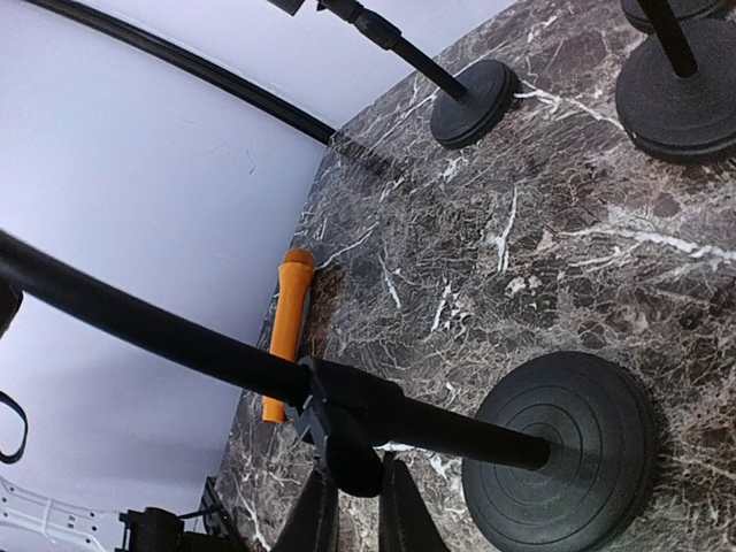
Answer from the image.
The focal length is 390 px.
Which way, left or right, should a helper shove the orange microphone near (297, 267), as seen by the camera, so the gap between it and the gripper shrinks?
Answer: Right.
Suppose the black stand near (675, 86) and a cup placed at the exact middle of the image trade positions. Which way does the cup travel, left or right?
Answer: Right.
